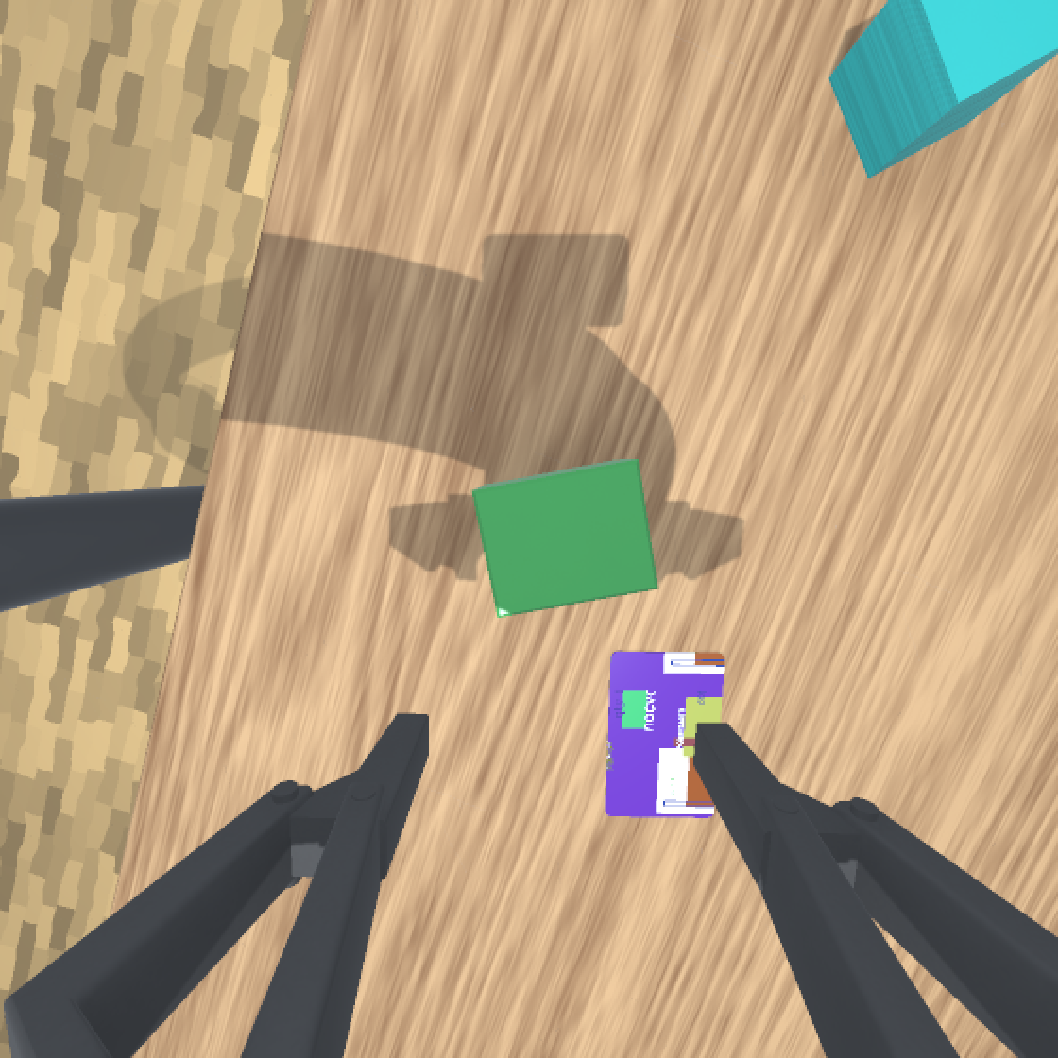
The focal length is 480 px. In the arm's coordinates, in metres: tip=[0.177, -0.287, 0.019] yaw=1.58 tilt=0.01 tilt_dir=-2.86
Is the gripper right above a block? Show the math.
Block: pixel (565, 537)
Spot straight below the gripper: (548, 616)
Offset right in the picture ≈ 0.002 m
Offset up in the picture ≈ 0.046 m
Picture right, in the arm's axes = (cos(yaw), sin(yaw)) = (cos(1.58), sin(1.58)) = (-0.009, 1.000)
Picture up, in the arm's axes = (-sin(yaw), cos(yaw)) = (-1.000, -0.009)
Move = offset right × picture right + offset up × picture up = 0.002 × (-0.009, 1.000) + 0.046 × (-1.000, -0.009) = (-0.046, 0.002) m
Goal = tip + move = (0.177, -0.287) + (-0.046, 0.002) = (0.131, -0.285) m
Length of the move = √((-0.046)² + 0.002²) = 0.046 m
Lined up (within 0.02 m)? 0.046 ≥ 0.02, so no
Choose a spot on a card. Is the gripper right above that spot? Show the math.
Card: pixel (660, 732)
Spot straight below the gripper: (548, 616)
Offset right in the picture ≈ 0.055 m
Offset up in the picture ≈ -0.056 m
Picture right, in the arm's axes = (cos(yaw), sin(yaw)) = (cos(1.58), sin(1.58)) = (-0.009, 1.000)
Picture up, in the arm's axes = (-sin(yaw), cos(yaw)) = (-1.000, -0.009)
Move = offset right × picture right + offset up × picture up = 0.055 × (-0.009, 1.000) + (-0.056) × (-1.000, -0.009) = (0.056, 0.056) m
Goal = tip + move = (0.177, -0.287) + (0.056, 0.056) = (0.233, -0.231) m
Length of the move = √(0.056² + 0.056²) = 0.079 m
Lined up (within 0.02 m)? 0.079 ≥ 0.02, so no
